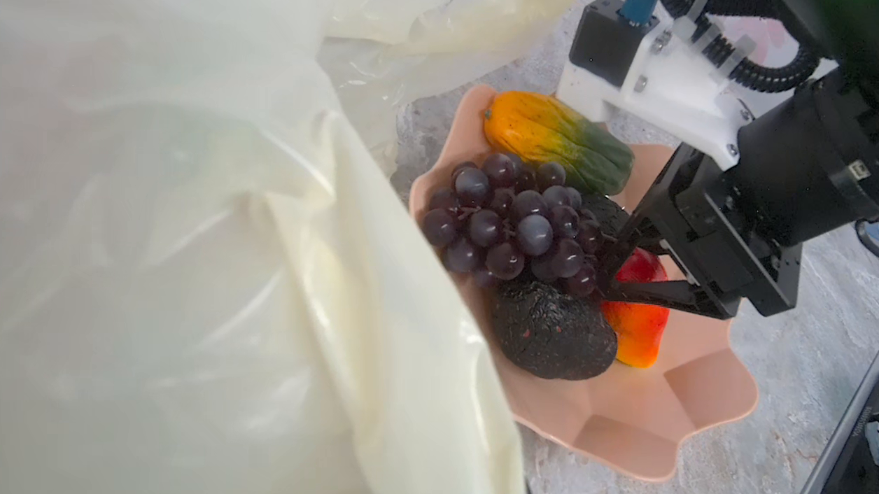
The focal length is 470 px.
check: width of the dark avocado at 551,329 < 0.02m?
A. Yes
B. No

B

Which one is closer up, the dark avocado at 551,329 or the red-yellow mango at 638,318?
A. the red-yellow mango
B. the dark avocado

B

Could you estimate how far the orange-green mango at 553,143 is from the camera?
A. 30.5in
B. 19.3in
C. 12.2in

C

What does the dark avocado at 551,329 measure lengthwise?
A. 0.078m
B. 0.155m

A

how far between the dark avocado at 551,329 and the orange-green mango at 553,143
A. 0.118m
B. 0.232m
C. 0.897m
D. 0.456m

A

